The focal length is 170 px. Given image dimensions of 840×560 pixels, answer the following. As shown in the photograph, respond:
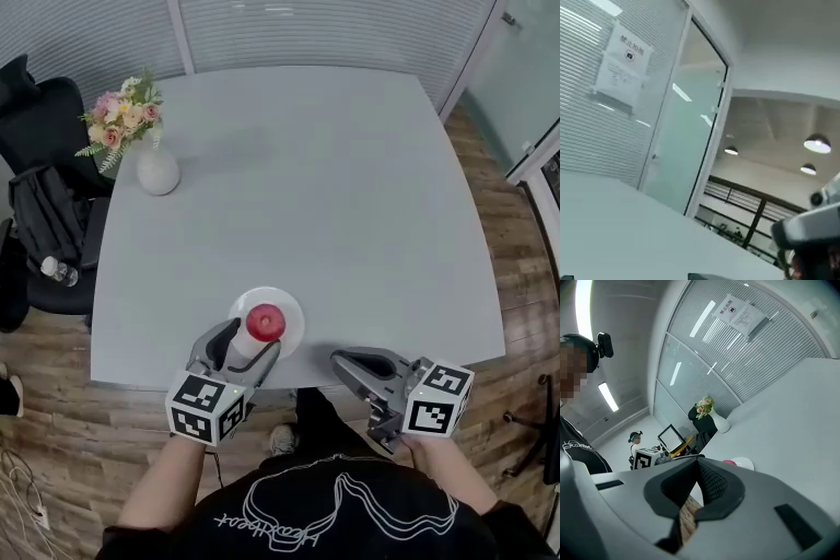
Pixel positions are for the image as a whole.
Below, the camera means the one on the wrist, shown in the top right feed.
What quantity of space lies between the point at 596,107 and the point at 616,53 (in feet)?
1.226

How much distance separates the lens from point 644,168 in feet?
4.257

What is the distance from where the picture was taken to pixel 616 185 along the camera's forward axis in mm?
892

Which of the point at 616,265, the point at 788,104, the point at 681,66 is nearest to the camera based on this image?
the point at 616,265

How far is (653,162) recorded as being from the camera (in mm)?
1472

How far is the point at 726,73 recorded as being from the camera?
2.381 meters

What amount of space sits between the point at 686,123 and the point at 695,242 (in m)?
1.414

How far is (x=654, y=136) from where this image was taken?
1352mm

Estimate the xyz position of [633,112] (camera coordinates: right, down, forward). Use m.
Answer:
(-0.440, -0.205, 1.157)

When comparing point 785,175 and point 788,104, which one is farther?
point 785,175

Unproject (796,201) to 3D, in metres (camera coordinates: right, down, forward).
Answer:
(2.943, 1.602, 5.003)

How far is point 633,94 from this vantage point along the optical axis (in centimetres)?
114.0

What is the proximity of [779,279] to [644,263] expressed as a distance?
0.418 m

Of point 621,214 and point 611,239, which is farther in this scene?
point 621,214

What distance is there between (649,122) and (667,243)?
40.39 inches

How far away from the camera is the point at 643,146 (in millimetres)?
1266

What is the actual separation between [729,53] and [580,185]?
227.7 centimetres

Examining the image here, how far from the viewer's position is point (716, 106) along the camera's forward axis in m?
2.281

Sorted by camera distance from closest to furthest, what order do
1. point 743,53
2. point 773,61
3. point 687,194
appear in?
point 687,194 < point 773,61 < point 743,53

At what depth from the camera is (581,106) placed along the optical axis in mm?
835

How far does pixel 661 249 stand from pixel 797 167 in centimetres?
553.8

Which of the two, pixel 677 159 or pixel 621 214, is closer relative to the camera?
pixel 621 214

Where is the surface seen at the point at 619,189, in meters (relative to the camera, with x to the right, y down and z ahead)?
(-0.413, 0.249, 0.812)
